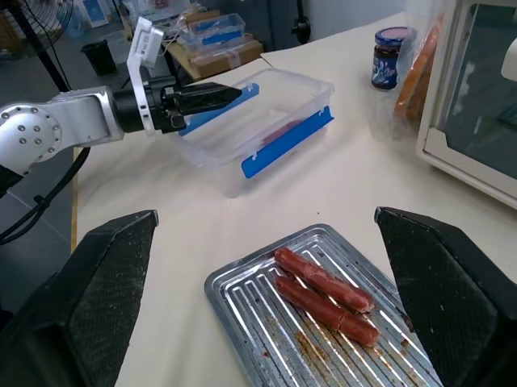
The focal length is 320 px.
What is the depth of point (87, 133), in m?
0.350
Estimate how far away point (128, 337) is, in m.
0.079
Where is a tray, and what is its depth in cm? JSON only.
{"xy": [284, 348], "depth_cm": 24.2}
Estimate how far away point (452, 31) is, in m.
0.269
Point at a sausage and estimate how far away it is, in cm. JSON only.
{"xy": [354, 297], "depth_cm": 25.1}
